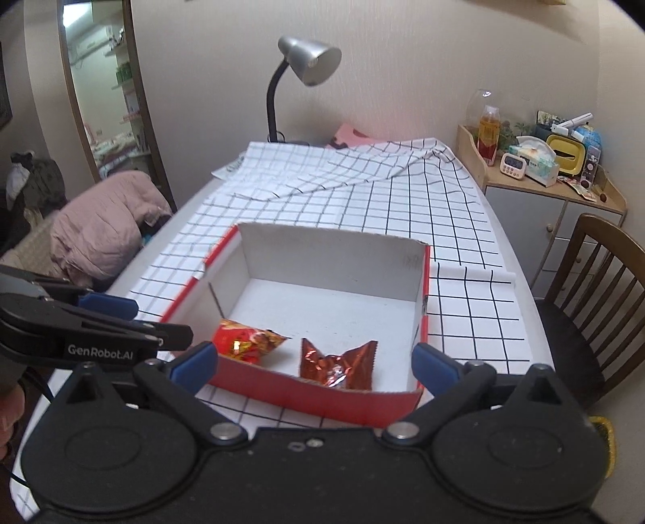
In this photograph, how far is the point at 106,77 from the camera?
220.5cm

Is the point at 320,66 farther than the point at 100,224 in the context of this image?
No

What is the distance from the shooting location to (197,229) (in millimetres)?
639

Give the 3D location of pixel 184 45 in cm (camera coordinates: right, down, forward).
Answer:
(-51.8, -89.2, 82.7)

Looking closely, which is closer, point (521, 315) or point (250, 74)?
point (521, 315)

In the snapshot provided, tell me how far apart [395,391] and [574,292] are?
813 millimetres

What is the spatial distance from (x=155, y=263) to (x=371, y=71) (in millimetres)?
885

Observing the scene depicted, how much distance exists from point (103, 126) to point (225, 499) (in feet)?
13.695

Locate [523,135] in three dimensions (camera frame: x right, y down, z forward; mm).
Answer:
(696, -468, 755)

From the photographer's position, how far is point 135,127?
2534mm

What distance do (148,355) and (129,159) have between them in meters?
3.560

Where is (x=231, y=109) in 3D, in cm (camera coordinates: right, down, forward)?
(-33.1, -63.8, 100.2)

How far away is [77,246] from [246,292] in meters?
0.860

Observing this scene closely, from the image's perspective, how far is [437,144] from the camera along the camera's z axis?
0.758m

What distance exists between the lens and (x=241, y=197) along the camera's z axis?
72.3 centimetres

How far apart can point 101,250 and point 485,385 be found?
1.119m

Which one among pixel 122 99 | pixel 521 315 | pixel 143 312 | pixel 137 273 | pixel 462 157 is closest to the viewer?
pixel 521 315

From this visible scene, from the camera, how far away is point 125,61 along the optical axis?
6.298 ft

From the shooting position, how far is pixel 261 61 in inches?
33.90

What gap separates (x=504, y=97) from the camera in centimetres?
75.7

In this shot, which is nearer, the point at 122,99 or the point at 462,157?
the point at 462,157

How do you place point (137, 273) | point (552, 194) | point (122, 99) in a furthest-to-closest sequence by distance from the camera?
point (122, 99) → point (552, 194) → point (137, 273)

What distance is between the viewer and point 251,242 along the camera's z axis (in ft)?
1.476
